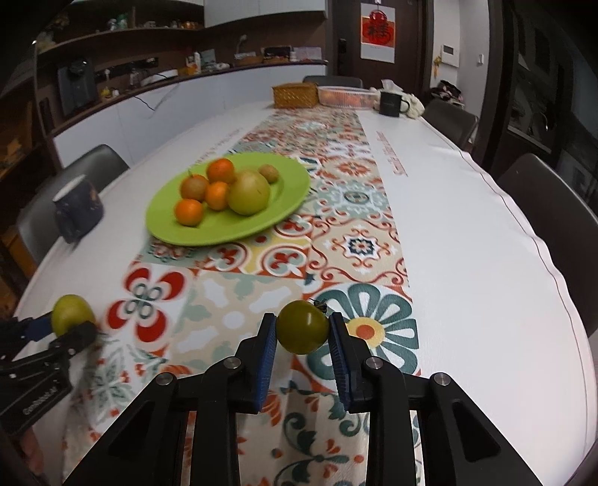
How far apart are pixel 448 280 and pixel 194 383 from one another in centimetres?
21.8

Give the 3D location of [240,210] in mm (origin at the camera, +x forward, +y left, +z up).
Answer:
(234, 66, 49)

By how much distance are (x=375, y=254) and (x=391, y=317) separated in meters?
0.068

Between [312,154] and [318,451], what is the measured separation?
0.416m

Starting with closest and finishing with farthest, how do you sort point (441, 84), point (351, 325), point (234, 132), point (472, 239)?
point (351, 325) → point (472, 239) → point (234, 132) → point (441, 84)

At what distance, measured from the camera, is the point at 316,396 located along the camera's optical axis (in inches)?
5.06

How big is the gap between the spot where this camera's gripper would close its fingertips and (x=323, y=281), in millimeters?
68

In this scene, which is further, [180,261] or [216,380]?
[180,261]

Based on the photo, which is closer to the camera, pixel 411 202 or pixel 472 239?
pixel 472 239

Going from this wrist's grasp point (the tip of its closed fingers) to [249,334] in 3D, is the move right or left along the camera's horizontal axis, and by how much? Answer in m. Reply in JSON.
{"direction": "left", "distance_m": 0.040}

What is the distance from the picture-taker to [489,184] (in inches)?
13.59

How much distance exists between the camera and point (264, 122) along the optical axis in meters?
0.591

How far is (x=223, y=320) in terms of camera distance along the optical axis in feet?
0.551

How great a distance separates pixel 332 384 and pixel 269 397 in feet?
0.138

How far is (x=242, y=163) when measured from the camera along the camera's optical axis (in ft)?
1.101

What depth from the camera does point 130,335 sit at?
0.153m

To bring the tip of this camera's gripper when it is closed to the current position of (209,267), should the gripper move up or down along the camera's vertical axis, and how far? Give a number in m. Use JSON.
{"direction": "up", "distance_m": 0.027}

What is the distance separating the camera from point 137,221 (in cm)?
27.0

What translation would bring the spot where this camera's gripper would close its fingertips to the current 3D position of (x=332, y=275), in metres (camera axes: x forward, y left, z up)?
(0.068, -0.024, 0.021)

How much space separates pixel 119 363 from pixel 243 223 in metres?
0.181

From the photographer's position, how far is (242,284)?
0.193 meters

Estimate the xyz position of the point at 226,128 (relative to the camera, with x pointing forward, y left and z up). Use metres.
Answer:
(0.588, 0.228, 0.389)

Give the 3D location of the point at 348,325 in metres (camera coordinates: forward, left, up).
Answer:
(0.163, -0.034, -0.050)

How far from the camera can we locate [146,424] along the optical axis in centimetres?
4.4

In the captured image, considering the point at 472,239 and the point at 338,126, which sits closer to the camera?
the point at 472,239

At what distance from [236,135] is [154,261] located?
0.440m

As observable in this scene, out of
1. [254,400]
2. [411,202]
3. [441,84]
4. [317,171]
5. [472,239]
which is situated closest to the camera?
[254,400]
